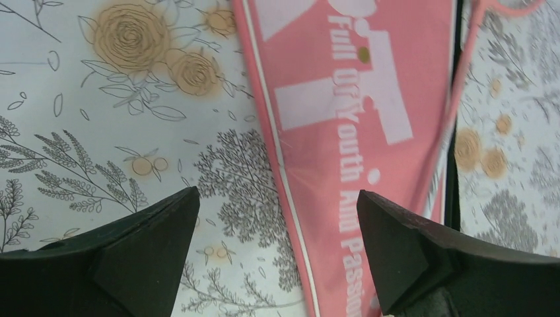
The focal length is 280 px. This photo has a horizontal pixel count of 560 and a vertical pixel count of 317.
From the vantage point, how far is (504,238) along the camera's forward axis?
0.920ft

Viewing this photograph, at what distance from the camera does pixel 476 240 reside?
3.33 inches

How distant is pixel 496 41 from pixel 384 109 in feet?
0.516

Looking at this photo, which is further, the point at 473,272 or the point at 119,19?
the point at 119,19

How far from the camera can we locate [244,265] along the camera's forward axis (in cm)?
19.8

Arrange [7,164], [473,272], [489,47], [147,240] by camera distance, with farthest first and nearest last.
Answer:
[489,47] > [7,164] > [147,240] > [473,272]

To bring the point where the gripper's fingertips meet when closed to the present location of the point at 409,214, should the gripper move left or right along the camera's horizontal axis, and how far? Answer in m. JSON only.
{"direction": "right", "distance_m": 0.051}

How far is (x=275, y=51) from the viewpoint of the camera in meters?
0.180

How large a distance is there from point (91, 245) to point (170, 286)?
5.0cm

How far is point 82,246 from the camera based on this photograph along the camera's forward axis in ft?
0.248

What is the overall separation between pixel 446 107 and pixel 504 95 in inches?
3.78

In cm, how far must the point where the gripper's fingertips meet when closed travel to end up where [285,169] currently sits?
4.1

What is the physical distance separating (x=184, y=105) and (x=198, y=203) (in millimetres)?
65

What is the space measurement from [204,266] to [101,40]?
0.502ft

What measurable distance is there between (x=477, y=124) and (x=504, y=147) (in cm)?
4.3

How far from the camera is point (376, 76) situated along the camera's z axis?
0.665 ft

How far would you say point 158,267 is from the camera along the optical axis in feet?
0.342

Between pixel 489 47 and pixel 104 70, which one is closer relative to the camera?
pixel 104 70

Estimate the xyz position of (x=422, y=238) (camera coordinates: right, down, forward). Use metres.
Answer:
(0.042, 0.023, 0.085)

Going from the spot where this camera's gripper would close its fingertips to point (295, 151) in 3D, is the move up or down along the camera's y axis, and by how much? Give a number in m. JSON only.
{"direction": "up", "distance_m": 0.025}

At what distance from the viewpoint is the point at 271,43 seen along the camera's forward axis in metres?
0.179

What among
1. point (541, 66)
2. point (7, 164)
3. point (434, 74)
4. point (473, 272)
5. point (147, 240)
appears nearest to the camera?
point (473, 272)

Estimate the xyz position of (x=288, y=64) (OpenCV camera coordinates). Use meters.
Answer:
(0.004, -0.063, 0.183)

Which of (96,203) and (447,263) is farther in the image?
(96,203)

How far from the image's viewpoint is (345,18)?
0.193 m

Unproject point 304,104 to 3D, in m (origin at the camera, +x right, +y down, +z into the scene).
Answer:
(0.015, -0.037, 0.187)

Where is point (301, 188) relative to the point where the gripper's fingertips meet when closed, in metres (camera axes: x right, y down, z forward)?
(0.016, -0.001, 0.041)
